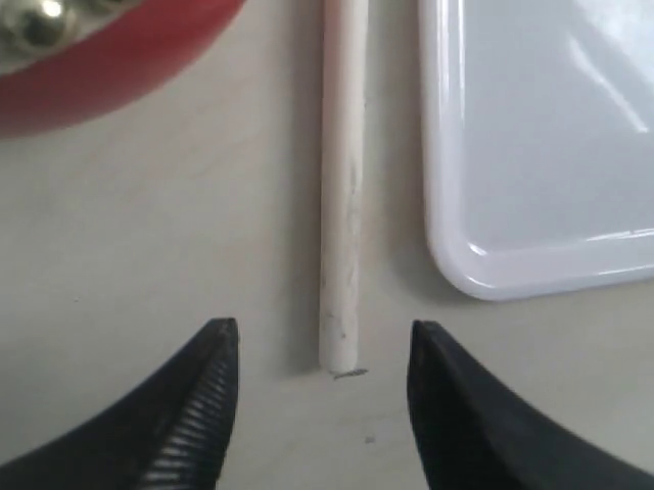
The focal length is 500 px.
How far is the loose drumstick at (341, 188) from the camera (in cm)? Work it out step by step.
Physical size ≈ 1.4 cm
Edges: (321, 188), (361, 188)
Apparent size = 361 - 321 = 40 px
Depth = focal length * physical size / apparent size = 500 * 1.4 / 40 = 17.5 cm
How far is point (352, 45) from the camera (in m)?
0.17
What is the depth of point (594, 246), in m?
0.20
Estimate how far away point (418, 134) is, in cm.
17.9
